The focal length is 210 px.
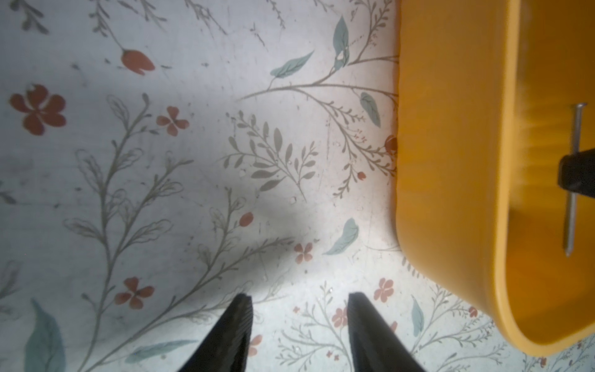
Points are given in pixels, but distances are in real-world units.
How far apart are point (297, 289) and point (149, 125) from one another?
0.359 feet

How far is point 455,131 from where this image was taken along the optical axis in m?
0.095

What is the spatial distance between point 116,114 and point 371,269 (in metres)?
0.159

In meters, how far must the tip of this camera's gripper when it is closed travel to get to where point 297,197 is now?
0.050

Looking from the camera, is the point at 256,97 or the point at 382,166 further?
the point at 382,166

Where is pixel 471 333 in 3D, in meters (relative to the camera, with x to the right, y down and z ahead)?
(0.151, 0.119, 0.180)

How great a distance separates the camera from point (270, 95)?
11.1 cm

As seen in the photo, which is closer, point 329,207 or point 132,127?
point 132,127

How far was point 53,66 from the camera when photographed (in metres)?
0.082

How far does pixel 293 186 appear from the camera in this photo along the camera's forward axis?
0.118 m

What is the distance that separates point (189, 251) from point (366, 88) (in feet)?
0.438

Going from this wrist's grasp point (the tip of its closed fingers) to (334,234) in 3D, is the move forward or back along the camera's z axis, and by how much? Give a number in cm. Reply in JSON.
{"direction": "forward", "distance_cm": 3.4}

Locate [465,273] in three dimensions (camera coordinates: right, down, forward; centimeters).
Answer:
(7.6, 3.7, 9.3)

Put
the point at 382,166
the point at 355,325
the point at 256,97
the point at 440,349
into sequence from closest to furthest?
1. the point at 355,325
2. the point at 256,97
3. the point at 382,166
4. the point at 440,349

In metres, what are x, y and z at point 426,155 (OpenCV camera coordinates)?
(0.069, -0.016, 0.112)

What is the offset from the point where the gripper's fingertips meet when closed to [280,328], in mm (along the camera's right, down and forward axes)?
(-10, 26, 25)

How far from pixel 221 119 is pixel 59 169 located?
2.60 inches

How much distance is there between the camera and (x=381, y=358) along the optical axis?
61 millimetres

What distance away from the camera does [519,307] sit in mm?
119

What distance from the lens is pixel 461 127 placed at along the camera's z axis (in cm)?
9.2

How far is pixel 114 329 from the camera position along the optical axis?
93 mm

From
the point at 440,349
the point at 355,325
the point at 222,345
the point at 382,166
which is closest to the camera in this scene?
the point at 222,345

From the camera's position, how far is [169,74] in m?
0.095

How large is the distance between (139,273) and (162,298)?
0.051ft

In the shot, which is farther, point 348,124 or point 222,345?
point 348,124

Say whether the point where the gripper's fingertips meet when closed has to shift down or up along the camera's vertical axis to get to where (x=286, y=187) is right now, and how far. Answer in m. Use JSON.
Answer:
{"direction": "up", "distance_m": 0.050}

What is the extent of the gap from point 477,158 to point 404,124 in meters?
0.051
